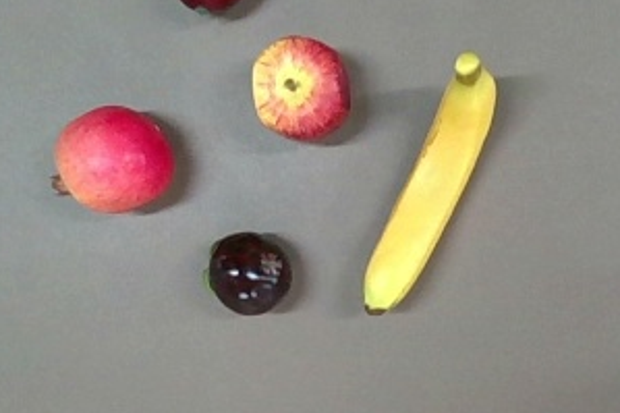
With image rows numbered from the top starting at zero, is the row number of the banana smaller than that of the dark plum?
yes
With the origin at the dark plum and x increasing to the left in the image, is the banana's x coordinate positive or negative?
negative
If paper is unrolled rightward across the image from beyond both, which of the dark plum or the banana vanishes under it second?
the banana
